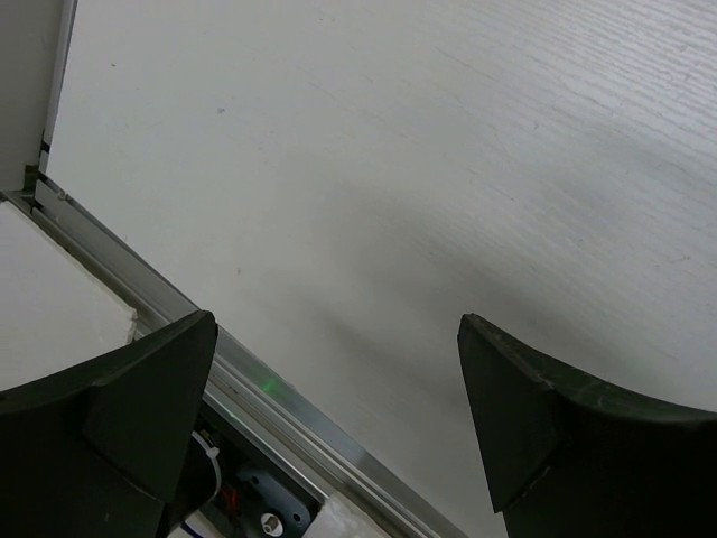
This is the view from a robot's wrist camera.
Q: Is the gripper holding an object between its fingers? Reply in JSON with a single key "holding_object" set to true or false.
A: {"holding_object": false}
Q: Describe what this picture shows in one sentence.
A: Two dark gripper fingers reach in over a pale, faintly grained surface edged by metal rails, with some dark mechanical parts and wiring visible at the lower left.
Q: How should I move, left or right, to get my gripper in line with the aluminium rail near 259,387?
A: left
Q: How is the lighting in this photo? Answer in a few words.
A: Dim, with soft shadows
